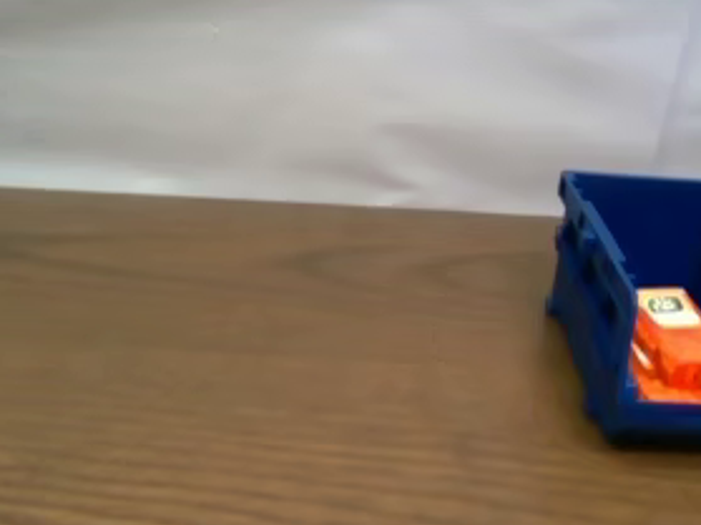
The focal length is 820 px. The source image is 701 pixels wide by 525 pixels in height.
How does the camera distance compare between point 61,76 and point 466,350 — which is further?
point 61,76

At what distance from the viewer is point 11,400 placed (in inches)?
15.47

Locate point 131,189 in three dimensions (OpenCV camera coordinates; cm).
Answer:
(-16.5, -5.4, 62.4)

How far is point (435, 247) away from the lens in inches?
22.48

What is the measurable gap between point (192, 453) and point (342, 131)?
0.985 ft

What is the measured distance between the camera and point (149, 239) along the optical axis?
556 millimetres

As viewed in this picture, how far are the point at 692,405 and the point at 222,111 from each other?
377 mm

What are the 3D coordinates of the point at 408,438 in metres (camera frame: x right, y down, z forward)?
(0.028, 0.084, 0.383)

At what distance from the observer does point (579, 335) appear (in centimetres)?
43.4

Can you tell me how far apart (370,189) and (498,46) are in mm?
135

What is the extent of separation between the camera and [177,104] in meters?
0.592

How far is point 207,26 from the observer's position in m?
0.566

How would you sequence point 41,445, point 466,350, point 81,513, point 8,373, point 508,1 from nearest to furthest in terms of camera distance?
1. point 81,513
2. point 41,445
3. point 8,373
4. point 466,350
5. point 508,1

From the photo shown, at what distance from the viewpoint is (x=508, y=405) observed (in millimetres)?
410

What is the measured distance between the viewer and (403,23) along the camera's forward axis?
0.560 m

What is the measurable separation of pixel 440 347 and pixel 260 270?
0.136m

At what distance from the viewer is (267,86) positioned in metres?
0.584

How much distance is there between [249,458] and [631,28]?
1.278 feet

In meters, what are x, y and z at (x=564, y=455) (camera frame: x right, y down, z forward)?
(0.101, 0.091, 0.377)

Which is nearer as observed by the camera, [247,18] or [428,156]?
[247,18]

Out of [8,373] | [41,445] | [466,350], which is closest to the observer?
[41,445]

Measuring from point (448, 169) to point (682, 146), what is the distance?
0.168 meters

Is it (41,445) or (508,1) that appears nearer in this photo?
(41,445)
